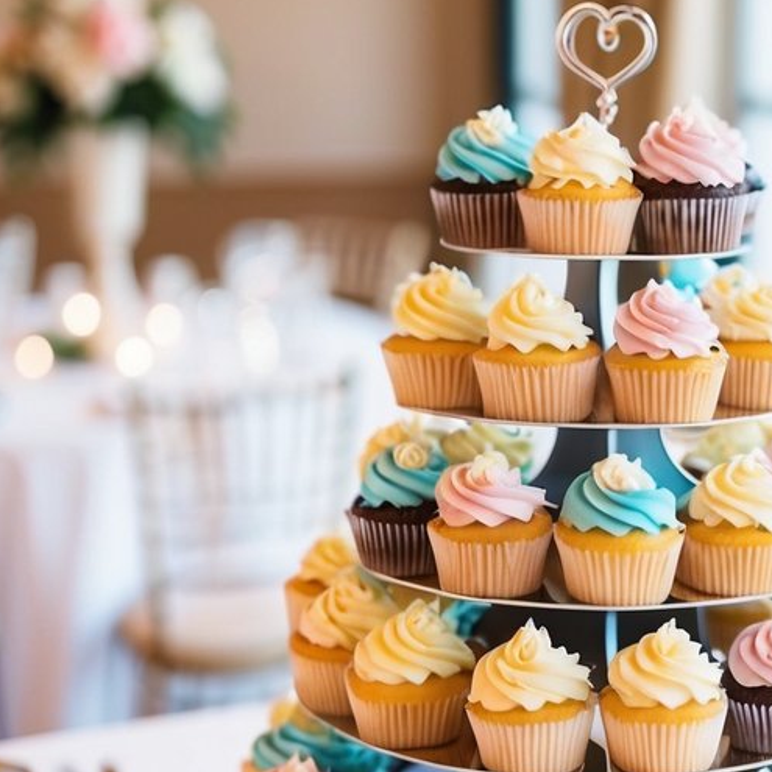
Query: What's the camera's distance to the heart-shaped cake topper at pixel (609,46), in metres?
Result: I'd estimate 1.564 metres.
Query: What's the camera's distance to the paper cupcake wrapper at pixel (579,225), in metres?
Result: I'd estimate 1.527 metres.
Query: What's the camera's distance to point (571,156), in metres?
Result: I'd estimate 1.531 metres.
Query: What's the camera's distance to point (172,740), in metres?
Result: I'd estimate 2.249 metres.
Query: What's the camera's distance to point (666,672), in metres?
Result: I'd estimate 1.515 metres.
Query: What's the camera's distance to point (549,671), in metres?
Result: I'd estimate 1.527 metres.
